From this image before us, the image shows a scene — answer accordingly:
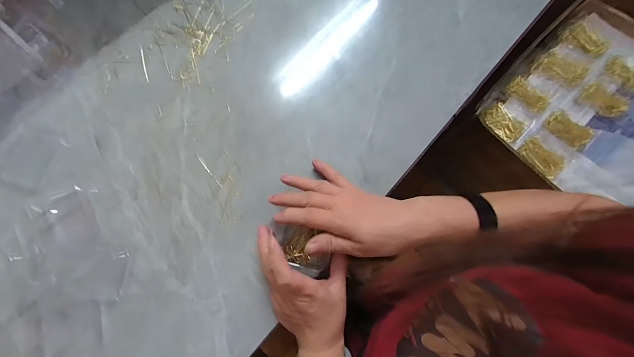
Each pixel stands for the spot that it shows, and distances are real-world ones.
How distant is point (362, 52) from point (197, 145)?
264 millimetres

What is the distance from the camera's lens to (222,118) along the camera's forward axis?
1.296ft

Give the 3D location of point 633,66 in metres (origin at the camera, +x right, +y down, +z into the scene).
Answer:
(0.582, -0.206, 0.528)

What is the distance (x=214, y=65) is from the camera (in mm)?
414

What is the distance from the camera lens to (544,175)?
474mm

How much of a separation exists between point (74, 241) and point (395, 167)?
423 mm

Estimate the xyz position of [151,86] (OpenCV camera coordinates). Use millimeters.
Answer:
(-234, -131, 407)

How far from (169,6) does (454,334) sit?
558 millimetres

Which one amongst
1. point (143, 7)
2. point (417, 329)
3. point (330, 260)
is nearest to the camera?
point (417, 329)

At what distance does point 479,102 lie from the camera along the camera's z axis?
49.2 centimetres

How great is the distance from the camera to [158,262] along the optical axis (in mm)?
358

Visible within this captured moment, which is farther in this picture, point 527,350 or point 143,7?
point 143,7

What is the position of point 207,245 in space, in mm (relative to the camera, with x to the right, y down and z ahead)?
(-138, 84, 361)

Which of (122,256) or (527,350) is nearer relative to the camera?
(527,350)

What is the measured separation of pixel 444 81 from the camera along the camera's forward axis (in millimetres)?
407

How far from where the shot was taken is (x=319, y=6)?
1.432 ft

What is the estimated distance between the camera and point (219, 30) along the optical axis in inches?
16.80

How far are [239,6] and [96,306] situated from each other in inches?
17.72

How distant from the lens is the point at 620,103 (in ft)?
1.626

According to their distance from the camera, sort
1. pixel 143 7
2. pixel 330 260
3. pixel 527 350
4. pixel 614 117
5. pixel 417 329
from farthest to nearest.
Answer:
pixel 614 117, pixel 143 7, pixel 330 260, pixel 417 329, pixel 527 350

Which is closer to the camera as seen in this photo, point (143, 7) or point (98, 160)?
point (98, 160)

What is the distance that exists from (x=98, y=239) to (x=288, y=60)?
0.347 meters

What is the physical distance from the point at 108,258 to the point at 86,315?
0.068 m
